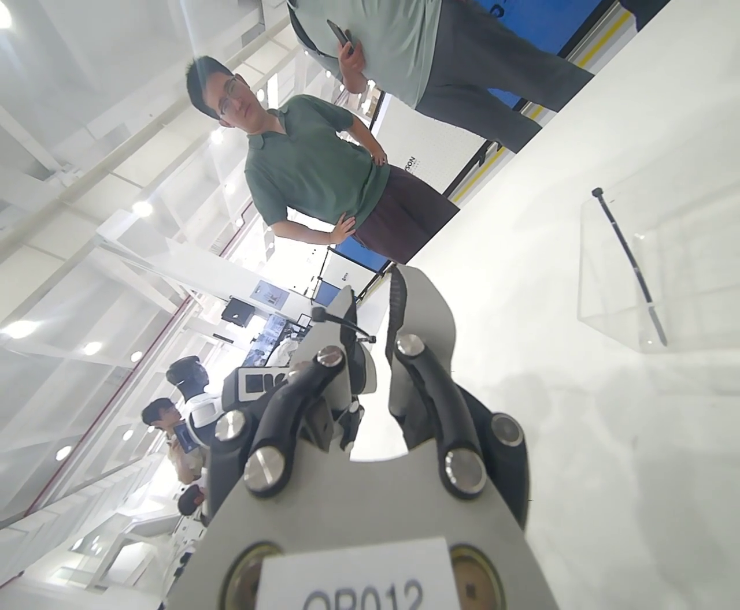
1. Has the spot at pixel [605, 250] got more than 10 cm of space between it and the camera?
yes
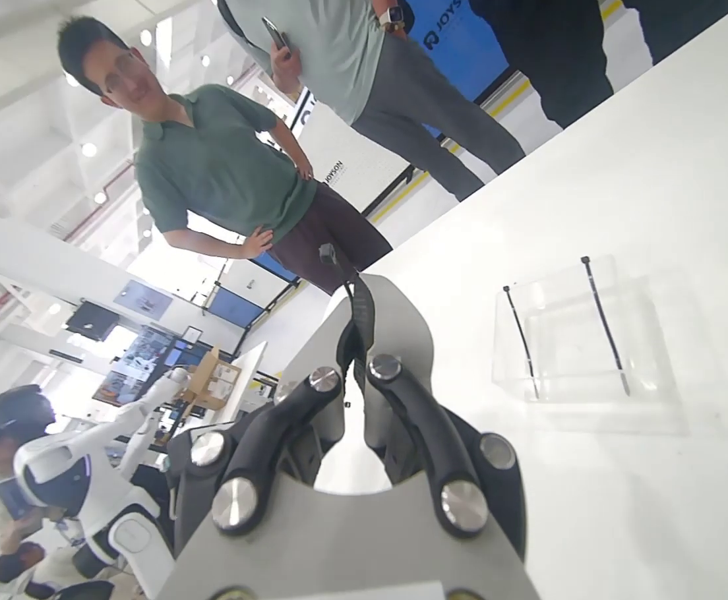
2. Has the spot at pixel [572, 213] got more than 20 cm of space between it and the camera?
yes
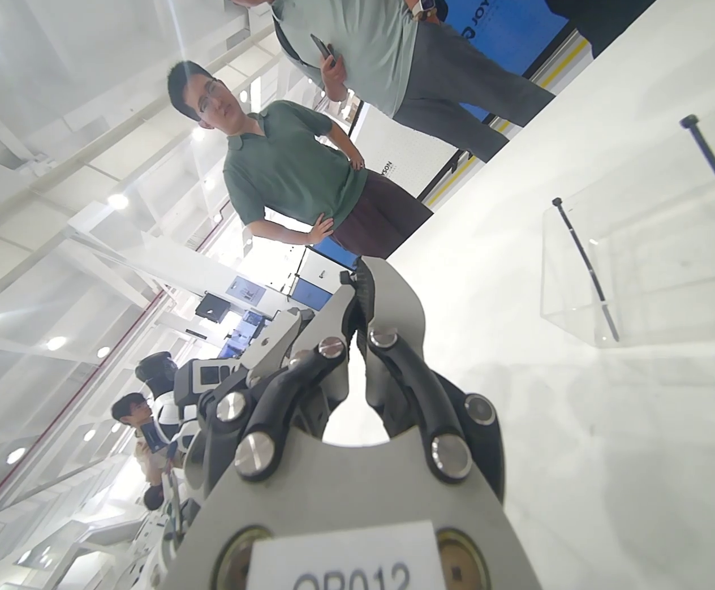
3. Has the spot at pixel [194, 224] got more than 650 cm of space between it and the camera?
no
